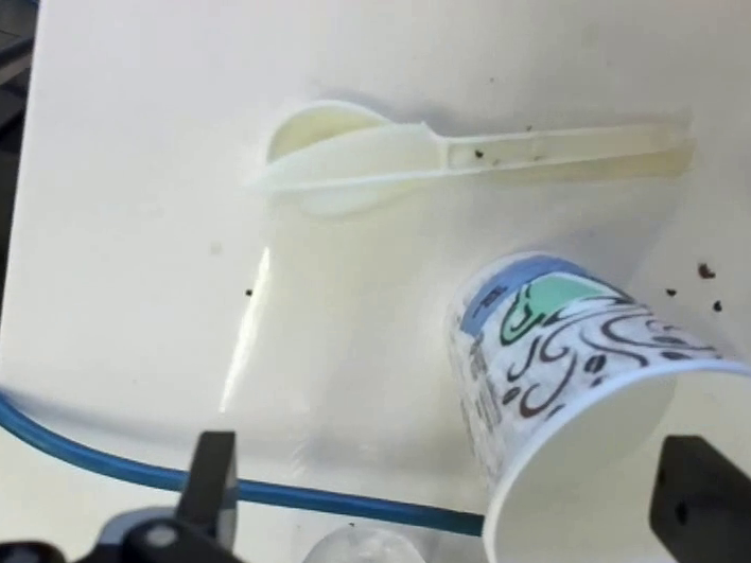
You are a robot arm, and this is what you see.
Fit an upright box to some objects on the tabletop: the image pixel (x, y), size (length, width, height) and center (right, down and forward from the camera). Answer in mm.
1. white plastic spoon: [337, 157]; [147, 36, 16]; [35, -38, 274] mm

